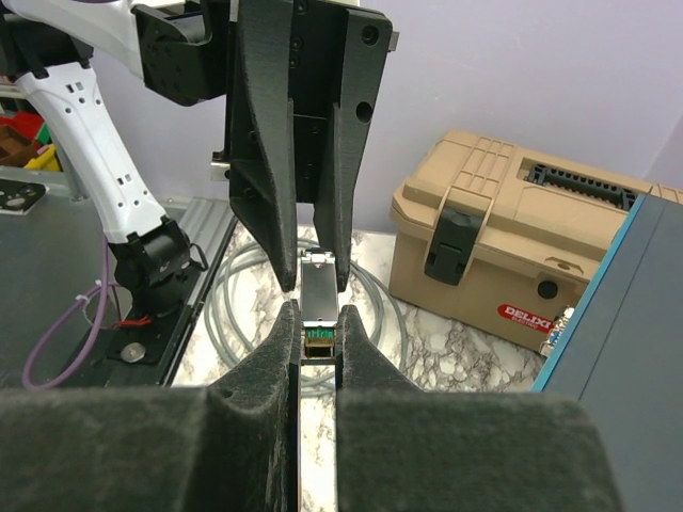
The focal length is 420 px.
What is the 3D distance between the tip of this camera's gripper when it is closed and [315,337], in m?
0.017

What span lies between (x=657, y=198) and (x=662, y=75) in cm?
45.3

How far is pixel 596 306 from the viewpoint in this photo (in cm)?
24.7

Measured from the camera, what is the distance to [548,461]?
0.099 feet

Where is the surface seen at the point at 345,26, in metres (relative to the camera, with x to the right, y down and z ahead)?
(0.000, -0.102, 0.182)

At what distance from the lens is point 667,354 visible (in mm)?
221

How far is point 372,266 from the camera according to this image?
2.392 feet

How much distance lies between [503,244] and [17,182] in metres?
0.868

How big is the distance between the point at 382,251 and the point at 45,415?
2.416ft

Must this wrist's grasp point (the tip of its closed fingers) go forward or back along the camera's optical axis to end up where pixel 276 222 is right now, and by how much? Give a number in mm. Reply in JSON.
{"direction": "forward", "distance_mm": 27}

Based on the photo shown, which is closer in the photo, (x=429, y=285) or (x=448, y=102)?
(x=429, y=285)

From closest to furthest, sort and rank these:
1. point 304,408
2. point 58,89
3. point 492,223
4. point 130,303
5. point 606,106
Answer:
point 304,408
point 58,89
point 492,223
point 130,303
point 606,106

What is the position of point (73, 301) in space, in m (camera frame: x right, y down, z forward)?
(-0.396, 0.062, 0.603)

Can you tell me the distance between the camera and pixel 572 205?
0.522 metres

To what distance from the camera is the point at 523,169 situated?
60.6 centimetres

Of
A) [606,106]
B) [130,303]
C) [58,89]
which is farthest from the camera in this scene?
[606,106]

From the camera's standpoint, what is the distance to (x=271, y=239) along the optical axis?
0.187m

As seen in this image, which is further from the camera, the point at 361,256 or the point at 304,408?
the point at 361,256

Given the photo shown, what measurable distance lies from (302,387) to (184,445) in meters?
0.064

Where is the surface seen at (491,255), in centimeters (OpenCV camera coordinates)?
(17.9, -0.4, 51.0)

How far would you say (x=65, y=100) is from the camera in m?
0.424

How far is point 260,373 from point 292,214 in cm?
9.6

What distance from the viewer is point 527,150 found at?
0.629 m

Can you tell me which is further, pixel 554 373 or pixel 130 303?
pixel 130 303

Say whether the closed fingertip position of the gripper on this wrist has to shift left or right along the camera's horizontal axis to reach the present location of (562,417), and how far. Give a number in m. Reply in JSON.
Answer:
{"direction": "right", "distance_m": 0.023}

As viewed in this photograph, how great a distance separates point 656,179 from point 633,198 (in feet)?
0.854

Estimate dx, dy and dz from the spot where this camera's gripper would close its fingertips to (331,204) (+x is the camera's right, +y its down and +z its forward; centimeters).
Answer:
(0.0, -4.4, 3.6)
